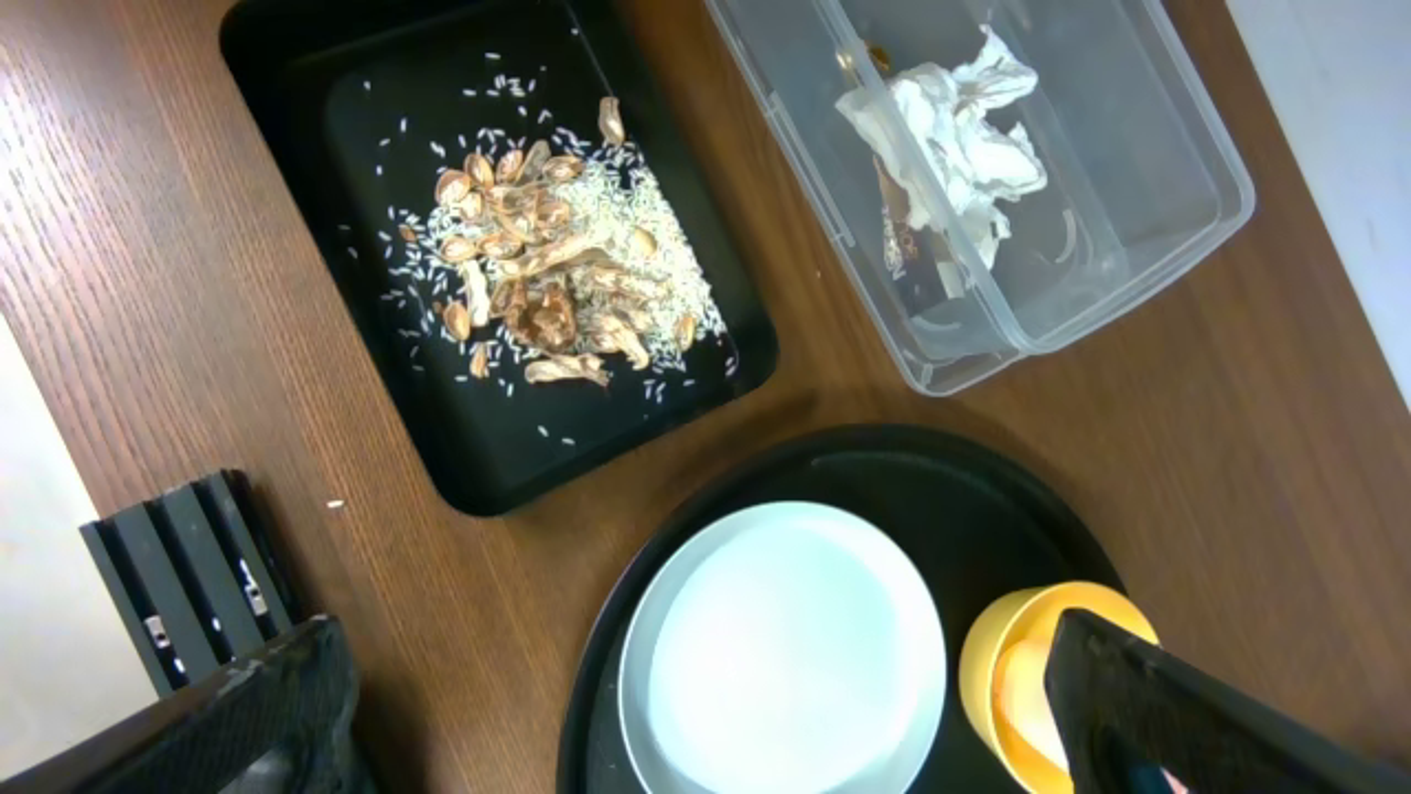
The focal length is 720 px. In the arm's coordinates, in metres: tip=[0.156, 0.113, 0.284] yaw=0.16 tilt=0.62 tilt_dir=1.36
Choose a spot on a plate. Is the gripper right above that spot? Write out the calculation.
Plate: pixel (785, 649)
Spot straight below the gripper: (562, 525)
Offset right in the picture ≈ 0.126 m
Offset up in the picture ≈ -0.069 m
Picture right, in the arm's axes = (cos(yaw), sin(yaw)) = (cos(0.16), sin(0.16)) = (0.987, 0.159)
Picture up, in the arm's axes = (-sin(yaw), cos(yaw)) = (-0.159, 0.987)
Move = offset right × picture right + offset up × picture up = 0.126 × (0.987, 0.159) + (-0.069) × (-0.159, 0.987) = (0.135, -0.048) m
Goal = tip + move = (0.156, 0.113) + (0.135, -0.048) = (0.291, 0.065) m
Distance to move = √(0.135² + (-0.048)²) = 0.143 m
Lined up (within 0.02 m)? 0.143 ≥ 0.02, so no
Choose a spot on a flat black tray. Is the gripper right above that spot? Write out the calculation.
Flat black tray: pixel (331, 133)
Spot straight below the gripper: (562, 525)
Offset right in the picture ≈ -0.125 m
Offset up in the picture ≈ 0.200 m
Picture right, in the arm's axes = (cos(yaw), sin(yaw)) = (cos(0.16), sin(0.16)) = (0.987, 0.159)
Picture up, in the arm's axes = (-sin(yaw), cos(yaw)) = (-0.159, 0.987)
Move = offset right × picture right + offset up × picture up = -0.125 × (0.987, 0.159) + 0.200 × (-0.159, 0.987) = (-0.155, 0.178) m
Goal = tip + move = (0.156, 0.113) + (-0.155, 0.178) = (0.001, 0.291) m
Distance to move = √((-0.155)² + 0.178²) = 0.236 m
Lined up (within 0.02 m)? 0.236 ≥ 0.02, so no
